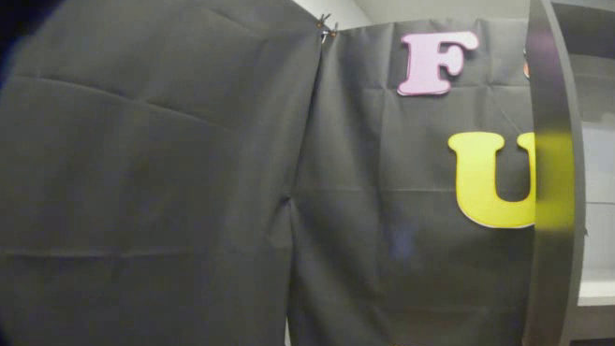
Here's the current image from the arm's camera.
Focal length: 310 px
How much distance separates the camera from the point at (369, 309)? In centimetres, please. about 84.2 cm
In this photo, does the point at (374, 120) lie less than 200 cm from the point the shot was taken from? yes
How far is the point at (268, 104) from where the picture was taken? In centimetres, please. about 102.1 cm
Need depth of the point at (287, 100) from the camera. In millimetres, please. about 1097 mm
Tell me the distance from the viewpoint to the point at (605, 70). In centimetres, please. about 44.9 cm
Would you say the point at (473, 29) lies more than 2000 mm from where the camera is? no
